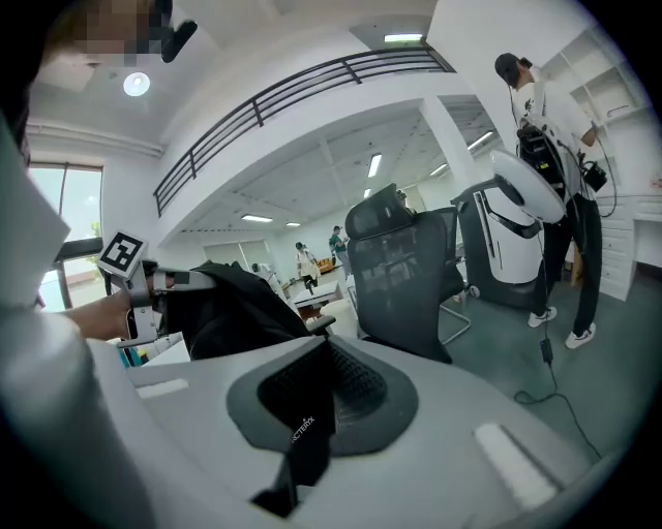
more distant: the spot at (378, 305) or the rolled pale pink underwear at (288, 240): not in view
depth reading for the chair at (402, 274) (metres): 0.55
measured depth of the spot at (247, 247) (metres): 5.29
